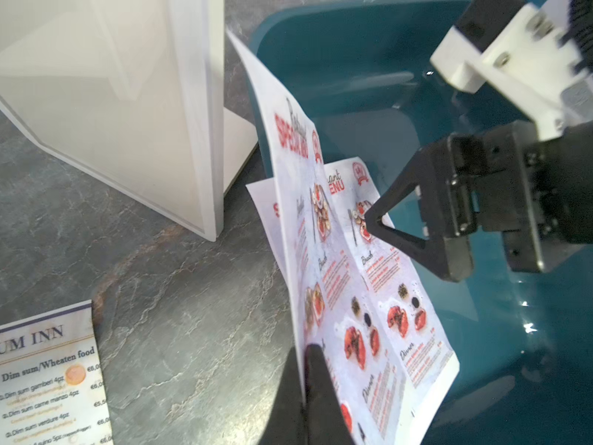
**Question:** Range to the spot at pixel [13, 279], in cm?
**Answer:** 19.6

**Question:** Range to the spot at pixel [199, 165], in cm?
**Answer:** 12.5

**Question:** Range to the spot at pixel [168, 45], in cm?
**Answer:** 7.7

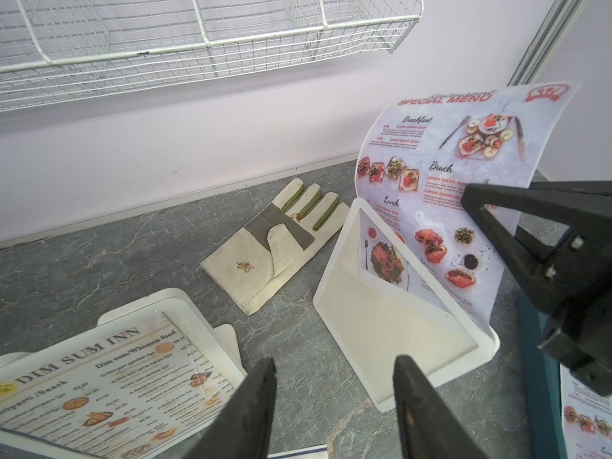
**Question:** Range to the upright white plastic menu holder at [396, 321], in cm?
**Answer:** 25.8

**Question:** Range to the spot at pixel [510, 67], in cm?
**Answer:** 56.4

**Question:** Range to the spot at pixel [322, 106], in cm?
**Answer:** 50.5

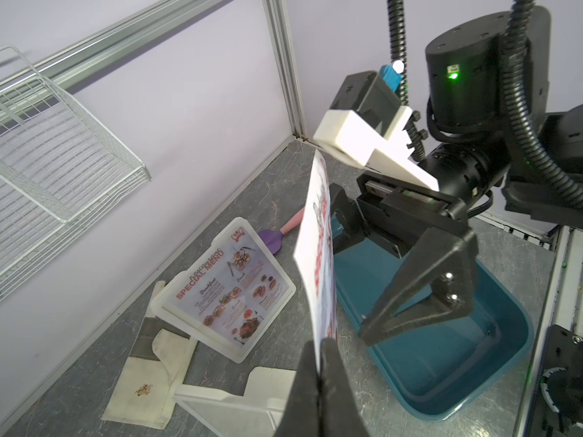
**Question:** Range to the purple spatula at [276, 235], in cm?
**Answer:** 60.7

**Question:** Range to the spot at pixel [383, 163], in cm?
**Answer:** 15.0

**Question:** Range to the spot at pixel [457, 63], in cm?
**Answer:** 13.7

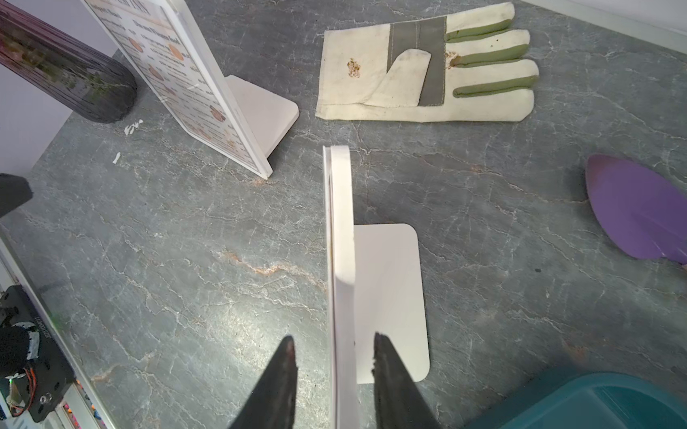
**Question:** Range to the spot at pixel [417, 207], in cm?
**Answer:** 31.4

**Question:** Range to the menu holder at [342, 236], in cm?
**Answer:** 11.6

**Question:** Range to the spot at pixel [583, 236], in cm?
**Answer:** 27.7

